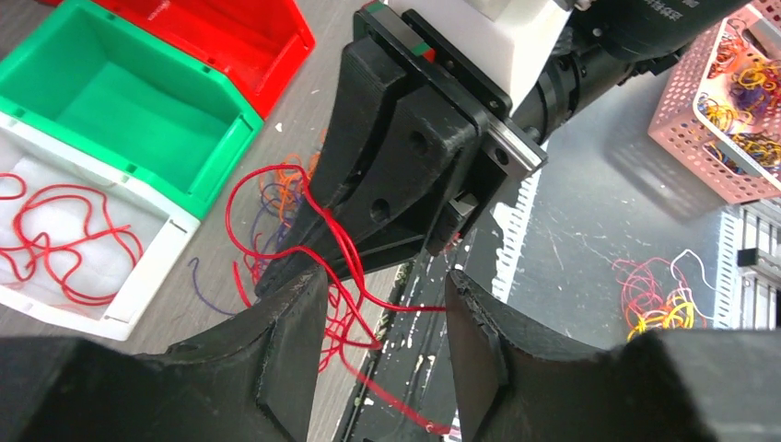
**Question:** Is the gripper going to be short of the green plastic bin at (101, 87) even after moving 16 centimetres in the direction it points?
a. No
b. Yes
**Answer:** b. Yes

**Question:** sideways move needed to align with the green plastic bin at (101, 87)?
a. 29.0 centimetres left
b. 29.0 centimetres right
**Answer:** a. 29.0 centimetres left

